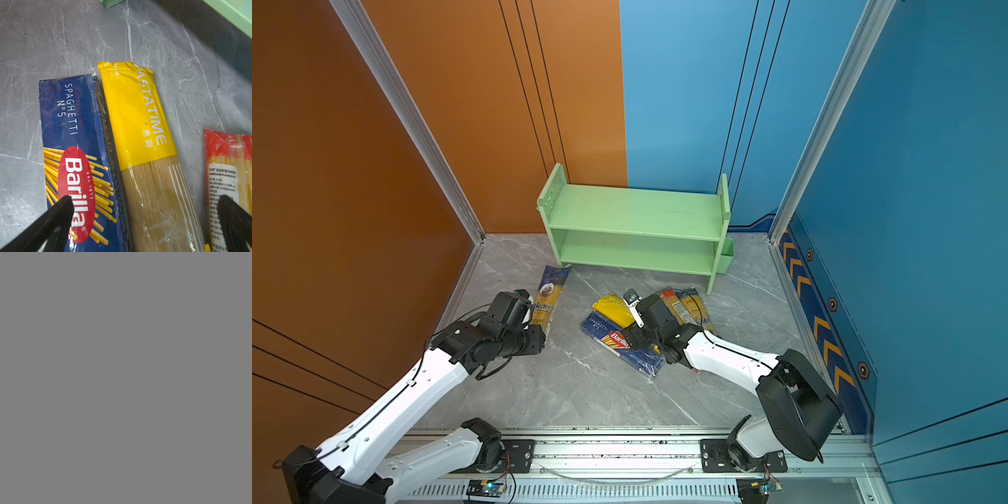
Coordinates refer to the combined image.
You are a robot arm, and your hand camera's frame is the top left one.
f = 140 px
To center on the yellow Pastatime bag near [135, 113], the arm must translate left.
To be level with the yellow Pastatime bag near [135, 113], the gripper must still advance 4.4 inches.
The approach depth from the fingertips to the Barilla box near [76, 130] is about 3.2 inches.
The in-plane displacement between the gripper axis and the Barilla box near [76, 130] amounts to 3.1 inches to the left and 0.2 inches up.
